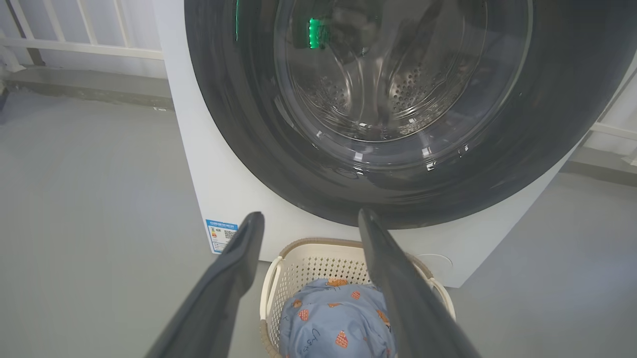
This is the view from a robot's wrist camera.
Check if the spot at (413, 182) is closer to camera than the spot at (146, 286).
yes
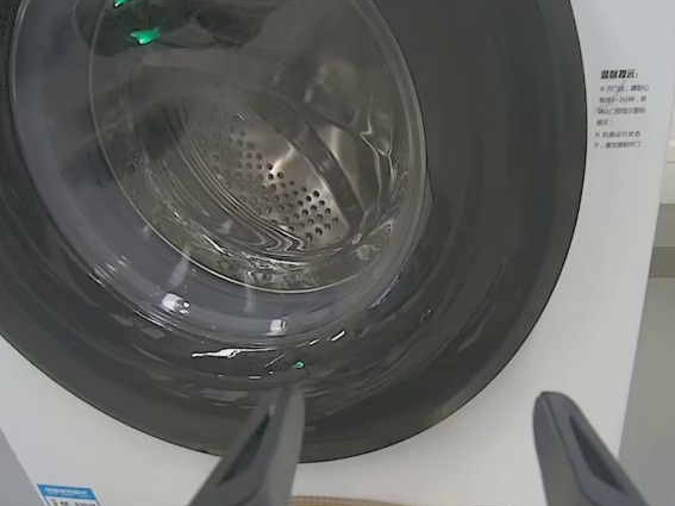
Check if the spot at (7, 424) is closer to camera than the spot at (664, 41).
no
